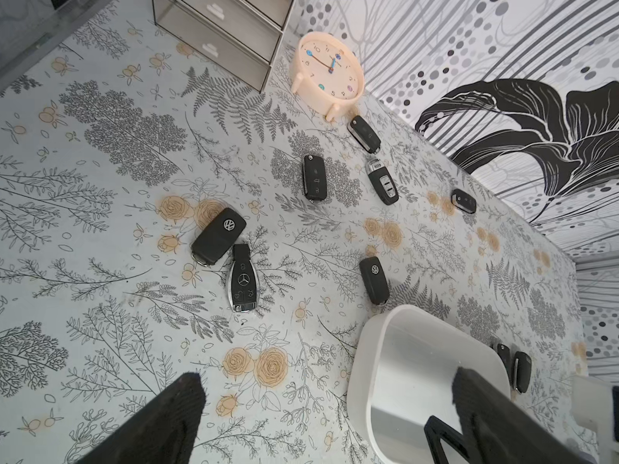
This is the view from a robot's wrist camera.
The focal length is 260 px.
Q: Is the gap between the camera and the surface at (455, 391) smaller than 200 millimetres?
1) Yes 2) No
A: 1
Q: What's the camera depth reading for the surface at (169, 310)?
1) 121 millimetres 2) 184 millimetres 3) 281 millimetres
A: 3
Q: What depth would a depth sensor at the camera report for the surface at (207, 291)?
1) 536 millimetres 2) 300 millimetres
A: 2
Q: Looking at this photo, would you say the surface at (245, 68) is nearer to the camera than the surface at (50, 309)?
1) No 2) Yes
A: 1
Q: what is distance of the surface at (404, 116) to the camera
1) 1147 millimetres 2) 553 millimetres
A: 2
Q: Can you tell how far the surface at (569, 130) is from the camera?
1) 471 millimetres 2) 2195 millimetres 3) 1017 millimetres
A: 1
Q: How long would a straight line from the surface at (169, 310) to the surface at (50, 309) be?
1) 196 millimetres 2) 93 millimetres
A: 2
